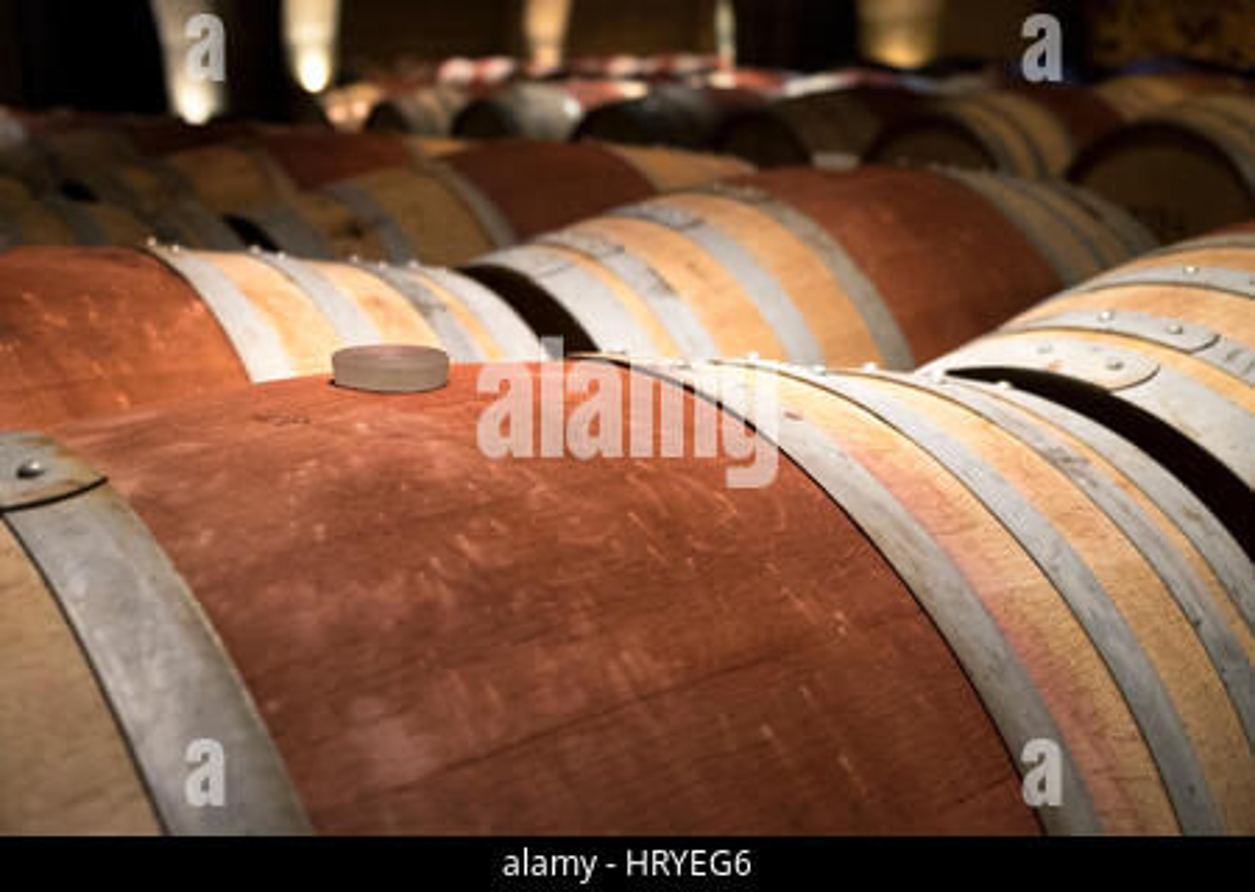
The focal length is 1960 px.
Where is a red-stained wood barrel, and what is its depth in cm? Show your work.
Location: (812, 263)
Endpoints: (472, 274), (1147, 241)
Apparent size = √((1147 − 472)² + (274 − 241)²) = 676 px
Physical size ≈ 73.1 cm
Distance = focal length × physical size ÷ apparent size = 1960 × 73.1 ÷ 676 = 211.9 cm
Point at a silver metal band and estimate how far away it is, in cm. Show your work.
Location: (924, 586)
Endpoints: (612, 358), (1097, 832)
Apparent size = √((1097 − 612)² + (832 − 358)²) = 678 px
Physical size ≈ 40.9 cm
Distance = focal length × physical size ÷ apparent size = 1960 × 40.9 ÷ 678 = 118.2 cm
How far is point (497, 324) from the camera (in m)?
1.933
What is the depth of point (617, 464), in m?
1.222
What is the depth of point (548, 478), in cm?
119.2
